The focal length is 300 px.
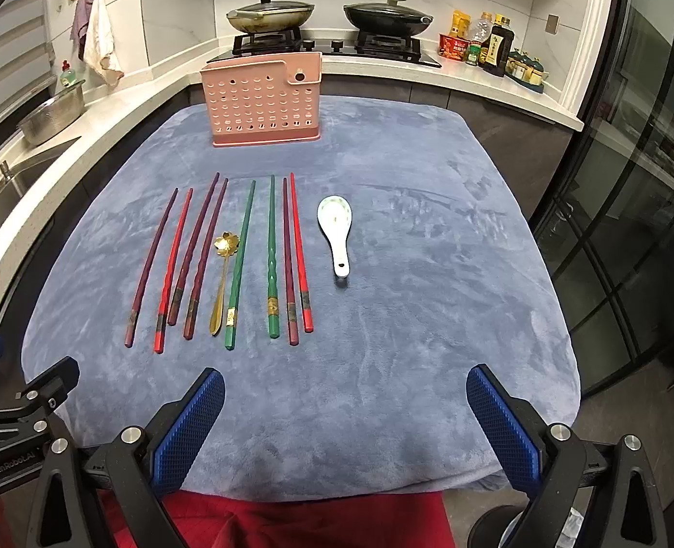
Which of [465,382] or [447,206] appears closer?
[465,382]

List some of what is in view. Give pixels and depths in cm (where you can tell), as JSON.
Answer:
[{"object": "chopsticks", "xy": [238, 262], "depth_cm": 29.5}, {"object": "glass door", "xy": [658, 180]}]

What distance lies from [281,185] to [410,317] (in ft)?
0.79

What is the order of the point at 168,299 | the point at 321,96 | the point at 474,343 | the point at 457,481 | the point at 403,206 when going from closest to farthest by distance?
1. the point at 457,481
2. the point at 474,343
3. the point at 168,299
4. the point at 403,206
5. the point at 321,96

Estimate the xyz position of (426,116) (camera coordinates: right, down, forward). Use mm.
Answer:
(188, -340, 558)

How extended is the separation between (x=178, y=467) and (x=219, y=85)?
473 mm

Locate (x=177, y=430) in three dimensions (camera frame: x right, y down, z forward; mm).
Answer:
(-47, 45, 70)

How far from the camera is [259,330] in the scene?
256 millimetres

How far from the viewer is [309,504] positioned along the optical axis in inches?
7.49

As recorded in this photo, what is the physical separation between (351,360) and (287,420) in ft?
0.24

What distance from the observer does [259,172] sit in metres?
0.40

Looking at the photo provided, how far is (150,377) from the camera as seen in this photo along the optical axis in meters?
0.22

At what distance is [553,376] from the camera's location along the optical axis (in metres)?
0.23

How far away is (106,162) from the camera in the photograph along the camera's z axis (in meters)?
0.46

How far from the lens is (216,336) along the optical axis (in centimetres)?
25.0

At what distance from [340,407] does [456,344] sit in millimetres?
117

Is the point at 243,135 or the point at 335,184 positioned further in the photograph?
the point at 243,135

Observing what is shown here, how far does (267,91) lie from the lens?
38.0cm
